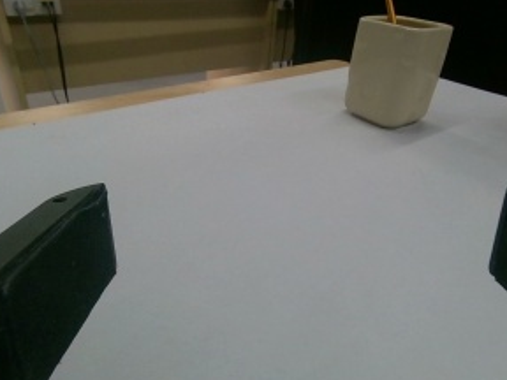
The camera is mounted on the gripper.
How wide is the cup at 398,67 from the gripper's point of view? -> 9.8 centimetres, roughly.
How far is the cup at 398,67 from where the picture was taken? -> About 39.6 centimetres from the camera.
